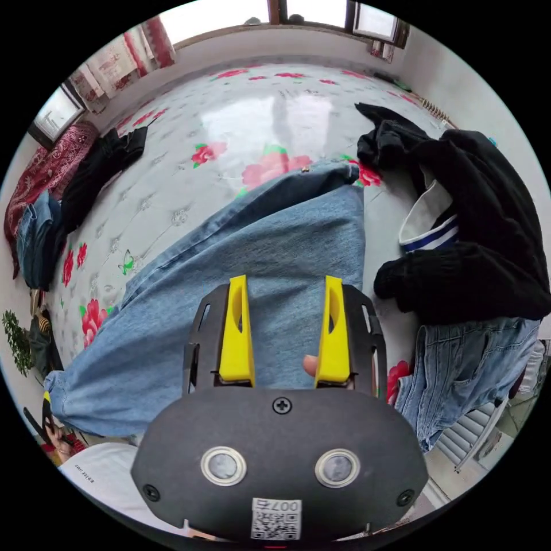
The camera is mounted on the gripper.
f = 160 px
Q: Say the depth of the surface at (384, 166). Measure in centimetres.
A: 20.2 centimetres
Q: Need depth of the surface at (401, 322) from the camera. Measure in centimetres.
A: 17.8 centimetres
Q: What's the straight distance from the surface at (384, 166) over to the surface at (328, 151) in centimetres?
A: 10.5 centimetres
Q: the depth at the surface at (334, 142) in centimetres?
A: 22.9 centimetres
Q: Can you tell how far the surface at (153, 171) is from the camera in centimetres?
A: 24.1 centimetres
